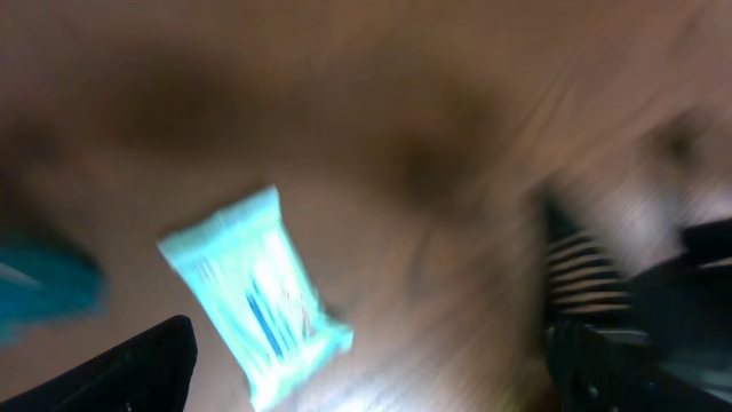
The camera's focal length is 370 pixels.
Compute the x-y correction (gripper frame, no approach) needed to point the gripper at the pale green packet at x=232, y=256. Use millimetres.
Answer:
left: 102 and down: 84
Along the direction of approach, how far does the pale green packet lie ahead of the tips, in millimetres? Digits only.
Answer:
163
